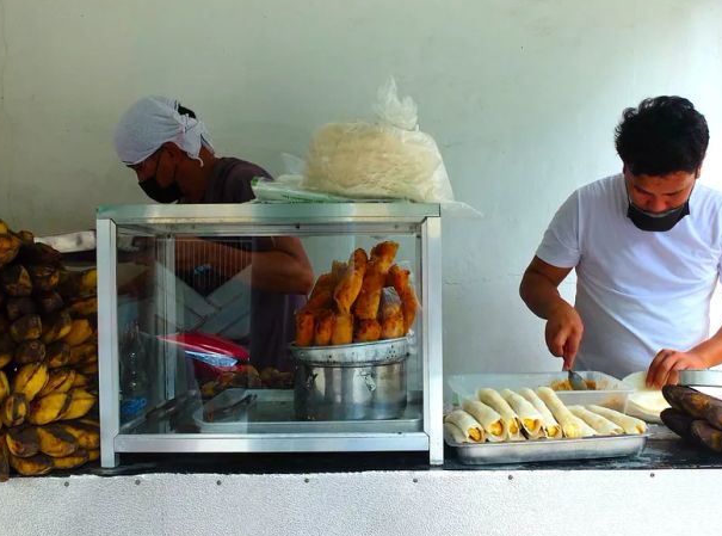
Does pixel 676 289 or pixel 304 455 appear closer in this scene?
pixel 304 455

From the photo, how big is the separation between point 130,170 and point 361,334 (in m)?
1.82

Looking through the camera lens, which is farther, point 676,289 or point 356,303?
point 676,289

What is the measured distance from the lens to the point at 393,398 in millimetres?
1406

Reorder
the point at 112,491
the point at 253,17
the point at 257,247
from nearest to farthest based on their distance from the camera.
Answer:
the point at 112,491 → the point at 257,247 → the point at 253,17

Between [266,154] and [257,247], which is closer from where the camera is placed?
[257,247]

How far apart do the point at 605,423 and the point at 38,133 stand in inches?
98.4

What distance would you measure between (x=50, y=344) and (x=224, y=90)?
5.68 ft

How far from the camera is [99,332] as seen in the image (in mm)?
1379

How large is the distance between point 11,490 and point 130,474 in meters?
0.22

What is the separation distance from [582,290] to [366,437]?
147cm

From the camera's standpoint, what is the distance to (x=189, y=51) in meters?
2.88

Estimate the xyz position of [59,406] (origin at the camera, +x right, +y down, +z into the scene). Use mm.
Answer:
(-575, 264, 1356)

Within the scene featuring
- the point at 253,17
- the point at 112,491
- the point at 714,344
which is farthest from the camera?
the point at 253,17

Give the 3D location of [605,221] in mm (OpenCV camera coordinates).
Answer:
(856, -163, 2442)

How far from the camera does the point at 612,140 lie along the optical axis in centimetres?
298

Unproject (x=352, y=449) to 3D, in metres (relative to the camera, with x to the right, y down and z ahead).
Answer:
(-0.02, 0.35, 1.36)

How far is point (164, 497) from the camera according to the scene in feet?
4.38

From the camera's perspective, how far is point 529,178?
297 centimetres

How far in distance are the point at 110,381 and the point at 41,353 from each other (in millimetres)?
135

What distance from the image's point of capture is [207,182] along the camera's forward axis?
91.0 inches

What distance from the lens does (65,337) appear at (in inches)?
56.1

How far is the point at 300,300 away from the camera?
63.3 inches
